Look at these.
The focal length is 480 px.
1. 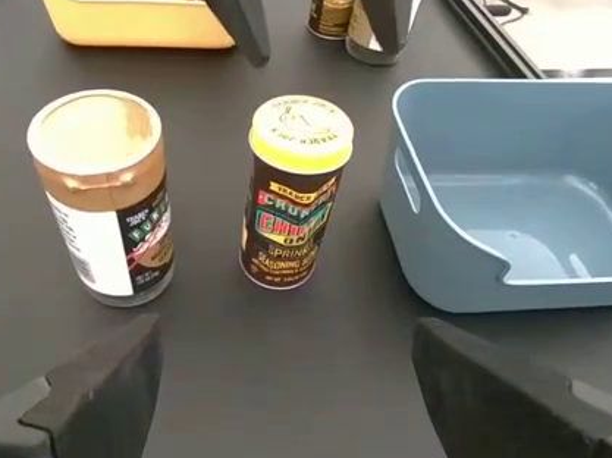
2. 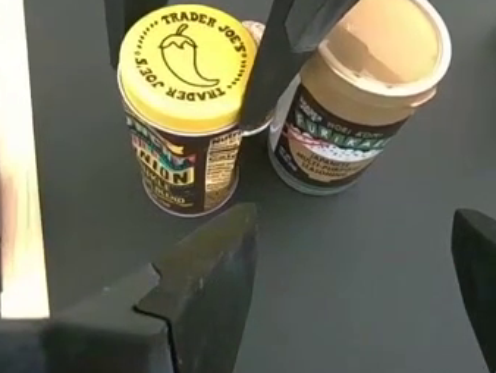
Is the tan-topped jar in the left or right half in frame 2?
right

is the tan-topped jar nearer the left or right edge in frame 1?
left

